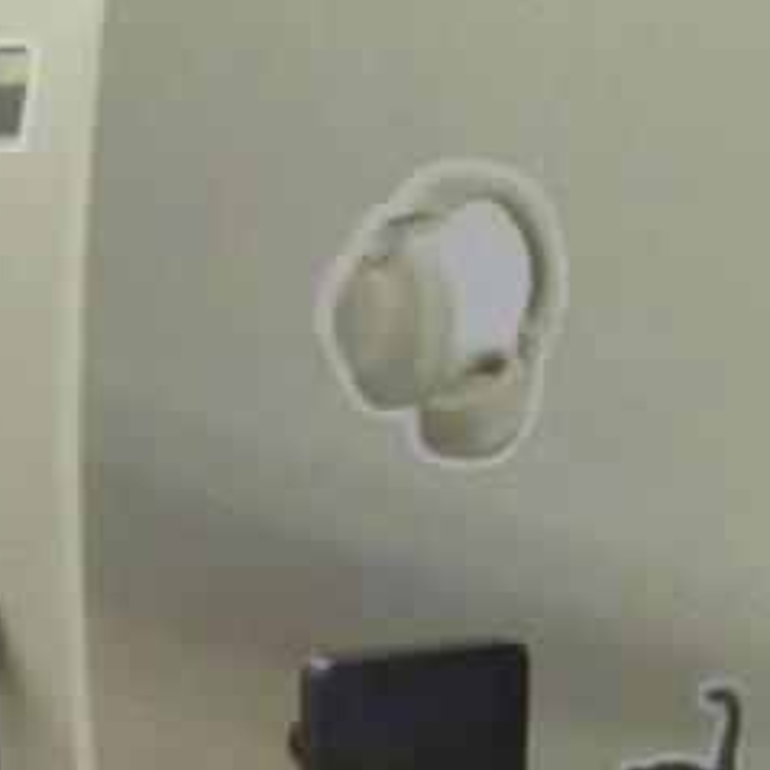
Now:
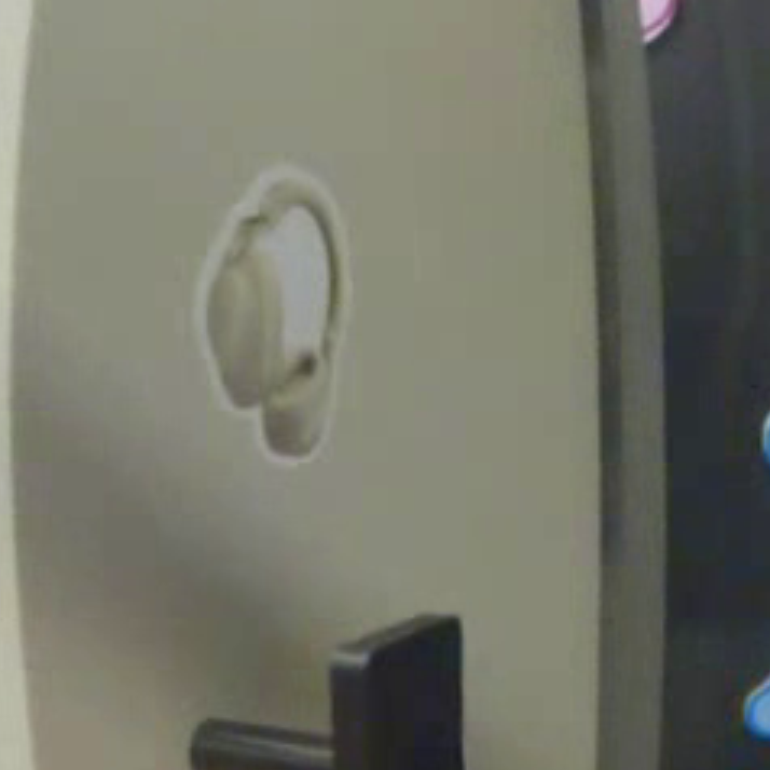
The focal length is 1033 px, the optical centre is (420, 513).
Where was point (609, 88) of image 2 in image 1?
out of view
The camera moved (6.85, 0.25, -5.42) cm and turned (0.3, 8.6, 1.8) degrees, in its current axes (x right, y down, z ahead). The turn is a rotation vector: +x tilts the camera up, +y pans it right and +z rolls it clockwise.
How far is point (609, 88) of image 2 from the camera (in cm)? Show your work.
In image 1: out of view, so can't triangulate
Depth ≈ 30.4 cm
